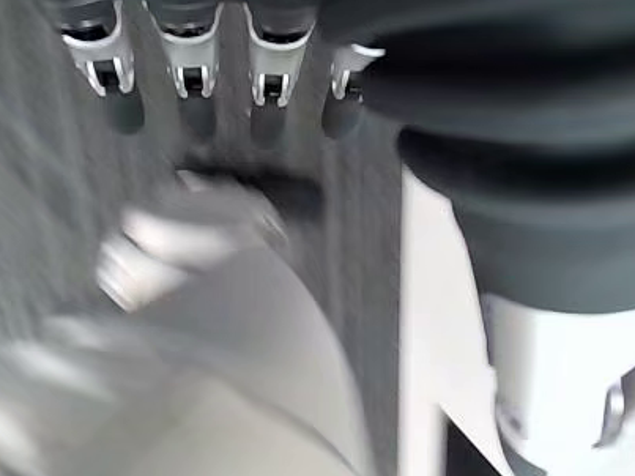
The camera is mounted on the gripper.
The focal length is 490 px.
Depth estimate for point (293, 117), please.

~603 mm.

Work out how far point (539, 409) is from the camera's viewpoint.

~116 mm.

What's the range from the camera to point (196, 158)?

~591 mm.

